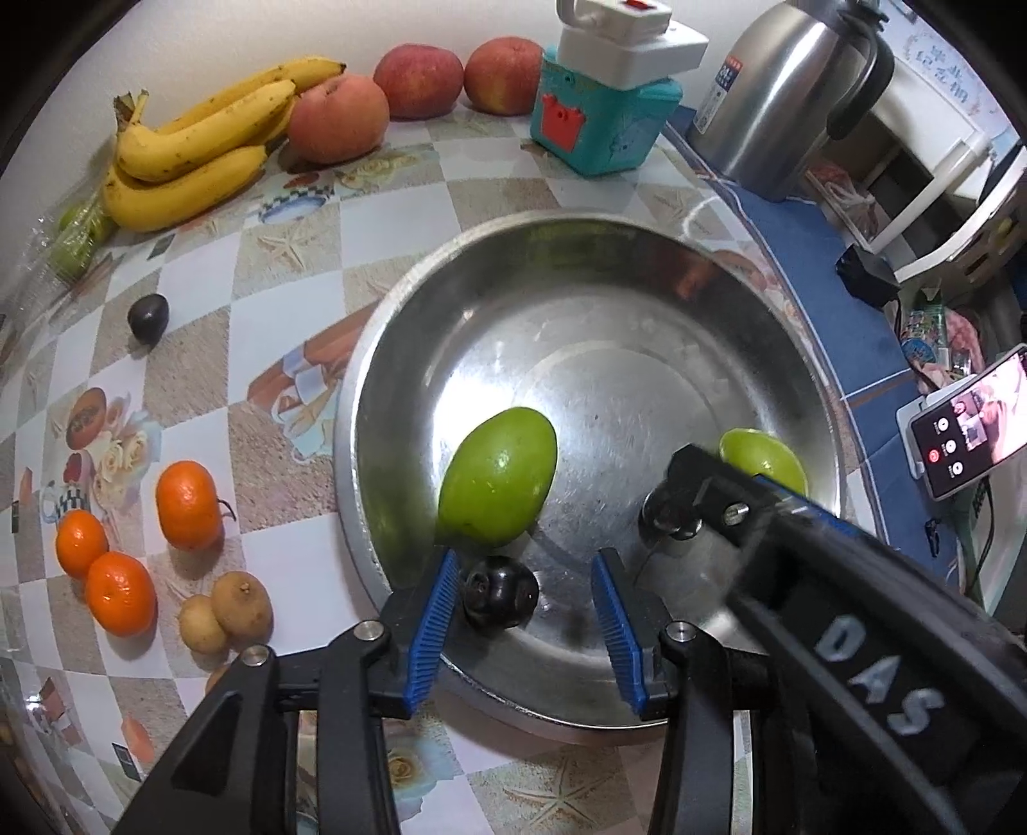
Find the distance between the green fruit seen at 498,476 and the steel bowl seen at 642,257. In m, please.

Around 0.142 meters, point to point.

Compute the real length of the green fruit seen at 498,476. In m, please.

About 0.051 meters, I think.

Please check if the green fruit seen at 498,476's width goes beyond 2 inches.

no

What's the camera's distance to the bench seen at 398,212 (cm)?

Around 19.2 centimeters.

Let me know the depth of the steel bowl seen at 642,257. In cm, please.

I'd say 18.3 centimeters.

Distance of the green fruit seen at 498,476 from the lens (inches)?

That's 5.1 inches.

